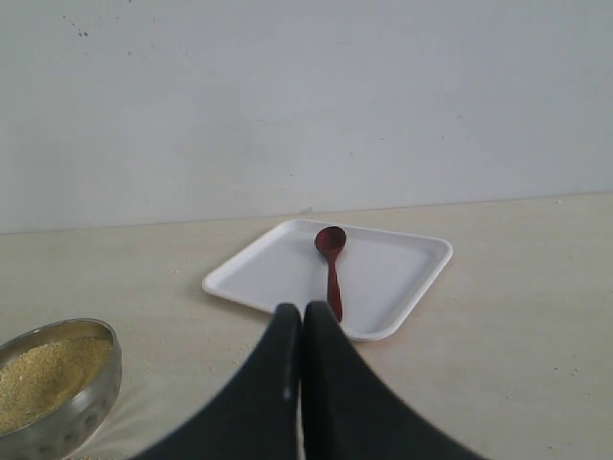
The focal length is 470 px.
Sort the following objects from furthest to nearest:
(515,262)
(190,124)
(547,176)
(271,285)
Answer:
1. (190,124)
2. (547,176)
3. (271,285)
4. (515,262)

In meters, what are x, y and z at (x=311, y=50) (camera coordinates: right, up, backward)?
(0.010, 0.204, -0.607)

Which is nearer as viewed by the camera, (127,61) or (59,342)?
(59,342)

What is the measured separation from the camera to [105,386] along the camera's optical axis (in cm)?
37.3

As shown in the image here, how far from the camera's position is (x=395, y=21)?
22.41 inches

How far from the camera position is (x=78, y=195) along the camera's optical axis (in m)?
0.81

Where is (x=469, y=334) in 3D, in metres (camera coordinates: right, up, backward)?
(0.148, -0.112, -0.425)

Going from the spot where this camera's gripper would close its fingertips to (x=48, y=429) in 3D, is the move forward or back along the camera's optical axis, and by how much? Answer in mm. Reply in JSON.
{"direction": "forward", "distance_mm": 220}

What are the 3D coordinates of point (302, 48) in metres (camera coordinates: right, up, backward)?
(-0.003, 0.207, -0.608)

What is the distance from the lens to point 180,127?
2.307 feet

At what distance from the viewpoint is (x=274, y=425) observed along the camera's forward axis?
0.219ft

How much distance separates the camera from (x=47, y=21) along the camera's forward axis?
662mm

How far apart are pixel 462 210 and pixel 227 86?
0.36 m

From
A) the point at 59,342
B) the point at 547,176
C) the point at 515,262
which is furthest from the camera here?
the point at 547,176

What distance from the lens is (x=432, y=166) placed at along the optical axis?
649 mm

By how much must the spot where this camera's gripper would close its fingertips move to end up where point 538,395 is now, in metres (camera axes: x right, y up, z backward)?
(0.174, -0.106, -0.233)

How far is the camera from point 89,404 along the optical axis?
0.36 metres

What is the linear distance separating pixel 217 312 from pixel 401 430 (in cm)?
48.5

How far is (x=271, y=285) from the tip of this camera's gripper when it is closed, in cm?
44.4

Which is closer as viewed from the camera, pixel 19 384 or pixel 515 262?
pixel 19 384

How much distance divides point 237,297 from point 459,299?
24.0 cm

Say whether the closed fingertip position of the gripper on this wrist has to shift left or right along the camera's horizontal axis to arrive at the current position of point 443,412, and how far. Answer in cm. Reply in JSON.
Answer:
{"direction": "right", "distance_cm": 10.5}

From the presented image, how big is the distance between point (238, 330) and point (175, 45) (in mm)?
391

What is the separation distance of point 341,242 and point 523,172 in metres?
0.26

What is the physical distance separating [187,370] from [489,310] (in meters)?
0.29

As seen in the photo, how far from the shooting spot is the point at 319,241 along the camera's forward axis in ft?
1.98

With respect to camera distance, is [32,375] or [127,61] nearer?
[32,375]
